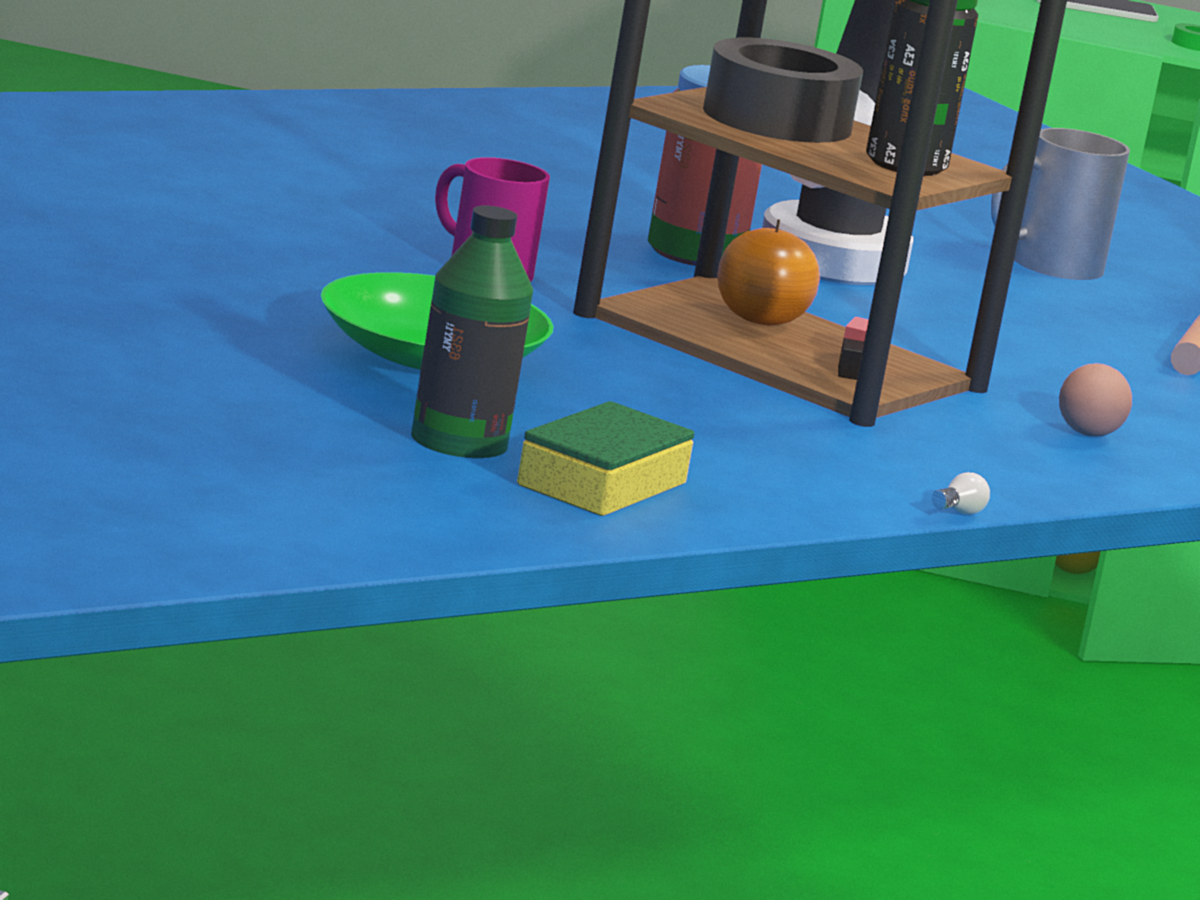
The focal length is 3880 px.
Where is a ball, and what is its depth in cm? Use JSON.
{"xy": [1095, 400], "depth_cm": 284.0}
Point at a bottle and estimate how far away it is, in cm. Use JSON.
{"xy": [474, 343], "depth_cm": 258.1}
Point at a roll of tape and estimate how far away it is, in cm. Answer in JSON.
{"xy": [782, 90], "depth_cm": 285.6}
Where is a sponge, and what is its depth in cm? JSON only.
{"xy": [605, 458], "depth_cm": 253.6}
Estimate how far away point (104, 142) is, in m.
3.188
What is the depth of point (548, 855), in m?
3.766
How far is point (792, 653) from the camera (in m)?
4.363
